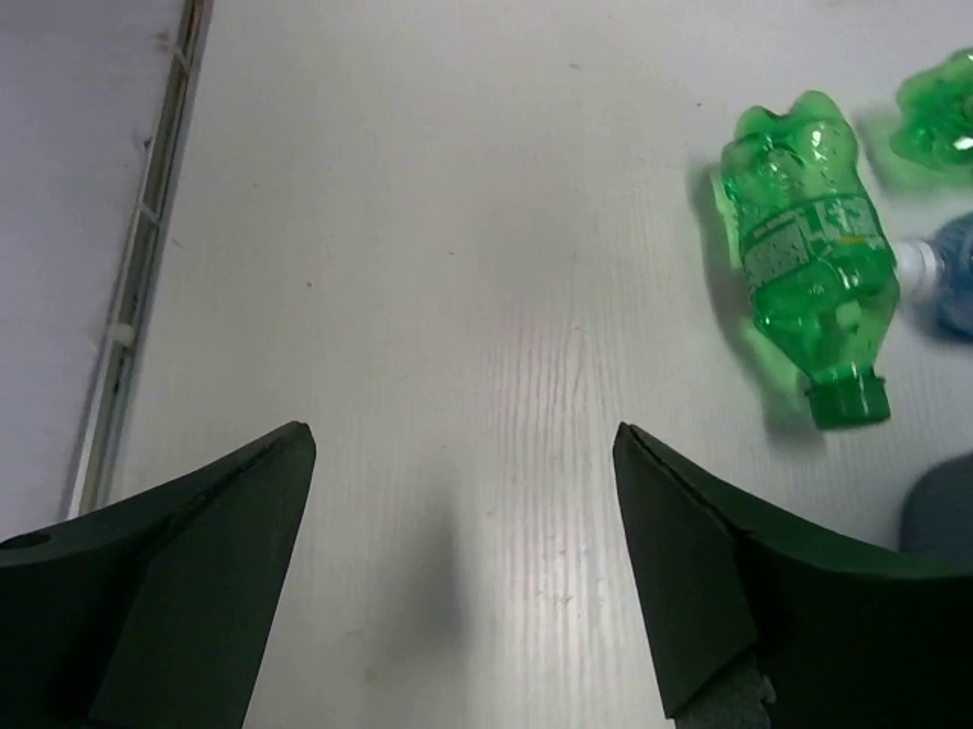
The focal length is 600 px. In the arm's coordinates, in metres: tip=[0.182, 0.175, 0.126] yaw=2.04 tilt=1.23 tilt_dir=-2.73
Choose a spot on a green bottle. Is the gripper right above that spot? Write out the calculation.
Green bottle: at (806, 258)
Where the gripper would land: (428, 499)
Gap right in the image ≈ 0.154 m
Gap up in the image ≈ 0.098 m
Image right, in the arm's axes = (cos(yaw), sin(yaw)) = (cos(2.04), sin(2.04)) = (-0.452, 0.892)
Image up, in the arm's axes = (-sin(yaw), cos(yaw)) = (-0.892, -0.452)
Move = gap right × image right + gap up × image up = 0.154 × (-0.452, 0.892) + 0.098 × (-0.892, -0.452) = (-0.157, 0.093) m
Target = tip + move = (0.182, 0.175) + (-0.157, 0.093) = (0.025, 0.268) m
Distance to move = √((-0.157)² + 0.093²) = 0.182 m
Lined up (within 0.02 m)? 0.182 ≥ 0.02, so no
